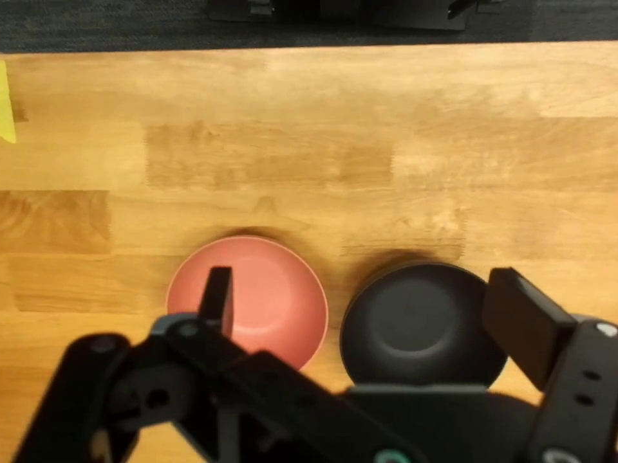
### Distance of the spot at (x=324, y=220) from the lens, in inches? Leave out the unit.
20.8

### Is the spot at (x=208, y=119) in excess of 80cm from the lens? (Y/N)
N

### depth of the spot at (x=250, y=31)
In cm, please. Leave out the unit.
115.7

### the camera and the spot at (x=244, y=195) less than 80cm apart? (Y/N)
Y

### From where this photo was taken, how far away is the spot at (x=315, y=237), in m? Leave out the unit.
0.534

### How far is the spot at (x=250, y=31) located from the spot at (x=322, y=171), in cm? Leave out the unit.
78.8

